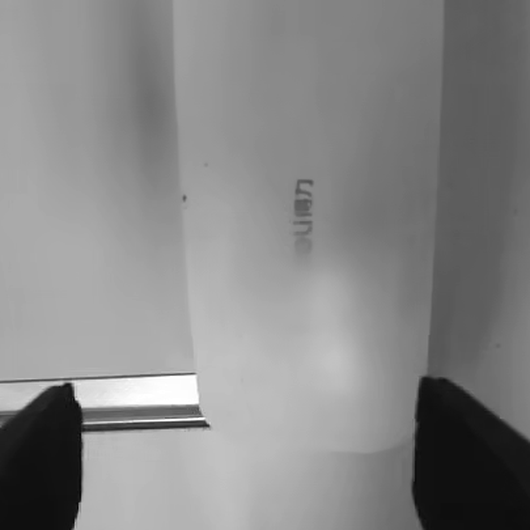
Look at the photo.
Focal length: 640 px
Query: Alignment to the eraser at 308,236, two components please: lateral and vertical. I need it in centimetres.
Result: Jog 1.6 centimeters right and 2.1 centimeters up.
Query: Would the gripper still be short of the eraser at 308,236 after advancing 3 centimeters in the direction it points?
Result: Yep
